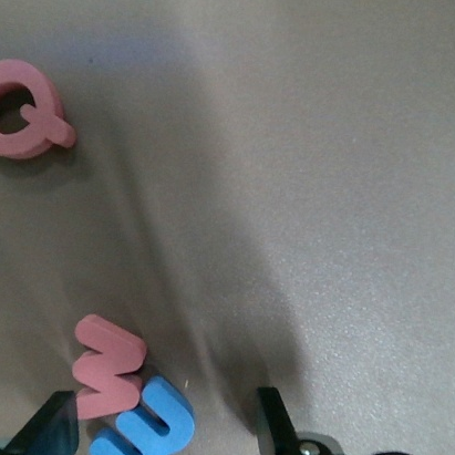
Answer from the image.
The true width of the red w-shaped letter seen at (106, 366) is 23 mm.
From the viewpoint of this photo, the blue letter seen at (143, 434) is 148 mm away.
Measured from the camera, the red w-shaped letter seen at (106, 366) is 148 mm away.
